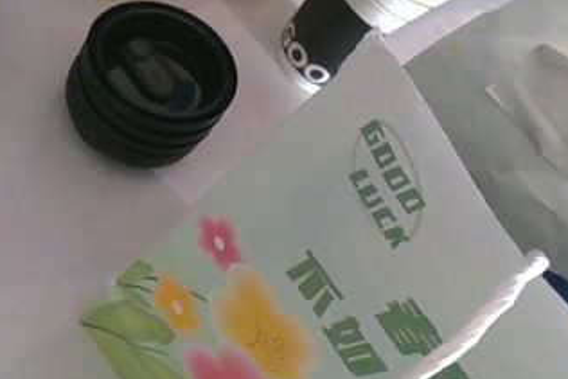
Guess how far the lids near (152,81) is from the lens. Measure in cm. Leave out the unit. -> 41
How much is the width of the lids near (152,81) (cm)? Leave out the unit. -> 9
